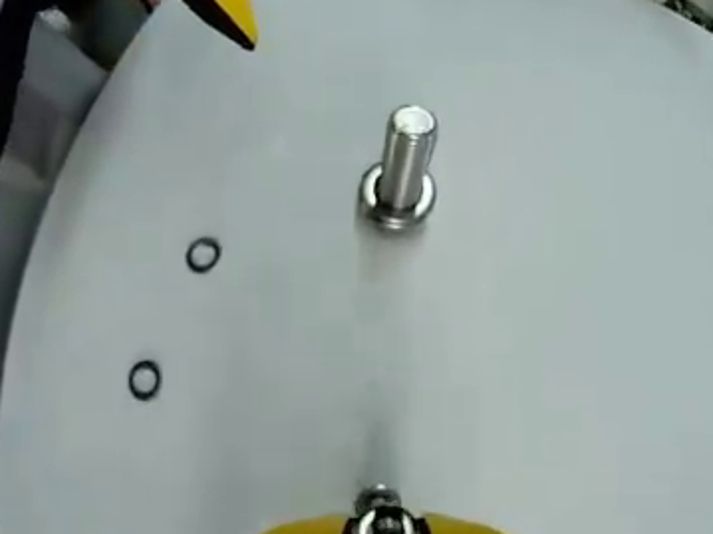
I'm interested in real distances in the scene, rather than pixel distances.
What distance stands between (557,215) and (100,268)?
0.245 metres

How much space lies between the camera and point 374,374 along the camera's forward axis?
17.7cm

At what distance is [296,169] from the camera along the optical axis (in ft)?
0.711

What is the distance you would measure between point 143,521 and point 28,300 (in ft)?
0.456

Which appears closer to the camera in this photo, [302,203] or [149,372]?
[149,372]

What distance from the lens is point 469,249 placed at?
0.201 m

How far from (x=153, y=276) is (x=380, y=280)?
0.111m

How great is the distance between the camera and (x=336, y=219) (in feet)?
0.674

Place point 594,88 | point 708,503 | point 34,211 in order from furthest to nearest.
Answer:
point 594,88 → point 34,211 → point 708,503

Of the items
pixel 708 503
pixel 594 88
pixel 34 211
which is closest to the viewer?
pixel 708 503

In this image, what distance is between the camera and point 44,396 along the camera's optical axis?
0.548ft

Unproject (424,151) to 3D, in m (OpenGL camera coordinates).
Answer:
(0.025, 0.044, -0.154)

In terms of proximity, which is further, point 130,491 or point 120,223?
point 120,223

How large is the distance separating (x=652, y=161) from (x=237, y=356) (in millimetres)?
288

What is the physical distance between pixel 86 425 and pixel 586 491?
0.243 meters

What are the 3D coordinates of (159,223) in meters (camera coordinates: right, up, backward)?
(-0.102, 0.026, -0.204)

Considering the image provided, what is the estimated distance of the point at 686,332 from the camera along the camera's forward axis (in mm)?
188

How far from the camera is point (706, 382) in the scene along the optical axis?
17.7 centimetres

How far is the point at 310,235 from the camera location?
0.662 ft

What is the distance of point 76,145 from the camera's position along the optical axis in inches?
9.01

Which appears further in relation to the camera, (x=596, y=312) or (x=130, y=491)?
(x=596, y=312)

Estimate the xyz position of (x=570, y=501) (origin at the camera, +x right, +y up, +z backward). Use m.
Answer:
(0.100, -0.105, -0.154)

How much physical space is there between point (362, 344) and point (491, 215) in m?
0.095
